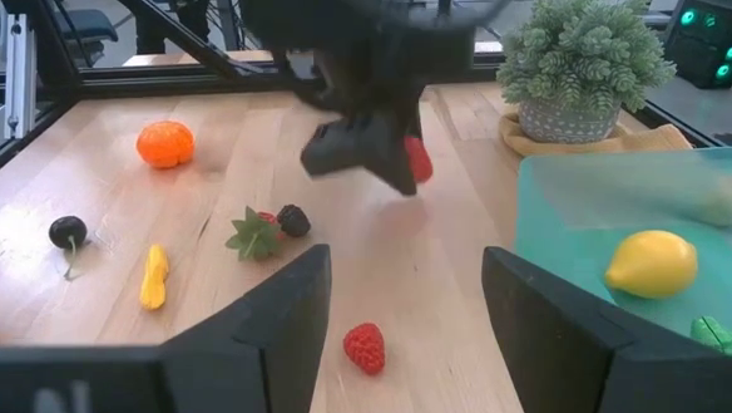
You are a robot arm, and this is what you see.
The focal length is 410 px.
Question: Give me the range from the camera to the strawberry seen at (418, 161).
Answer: That's 327 mm.

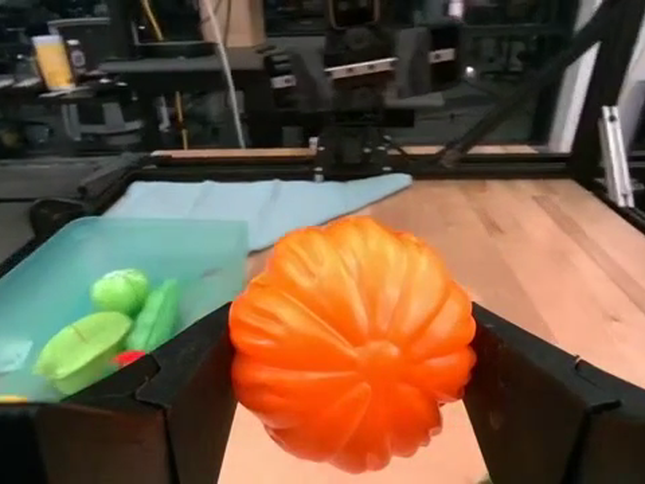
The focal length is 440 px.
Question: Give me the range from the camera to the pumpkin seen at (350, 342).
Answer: That's 82 mm.

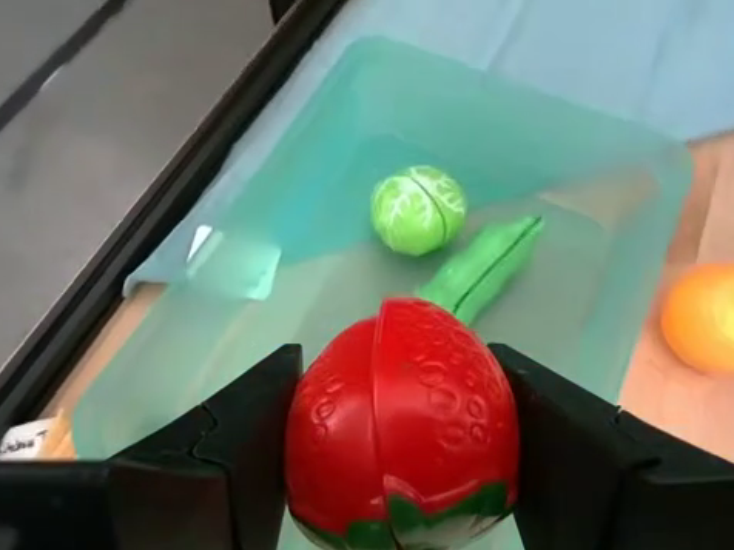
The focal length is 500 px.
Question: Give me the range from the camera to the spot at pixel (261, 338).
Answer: That's 272 mm.

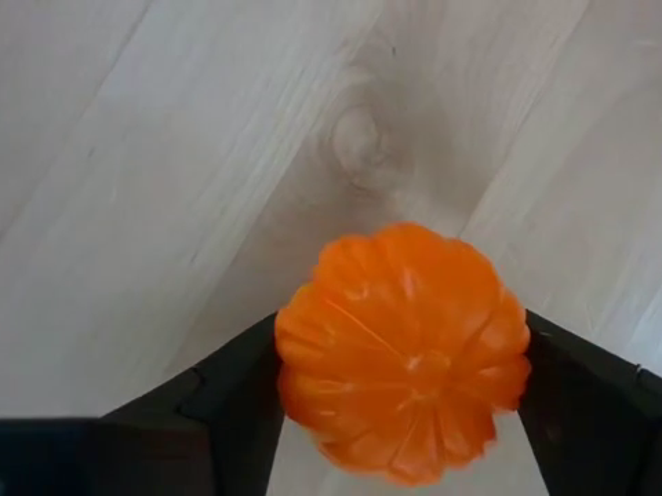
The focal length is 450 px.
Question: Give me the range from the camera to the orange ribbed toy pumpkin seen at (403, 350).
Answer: That's 78 mm.

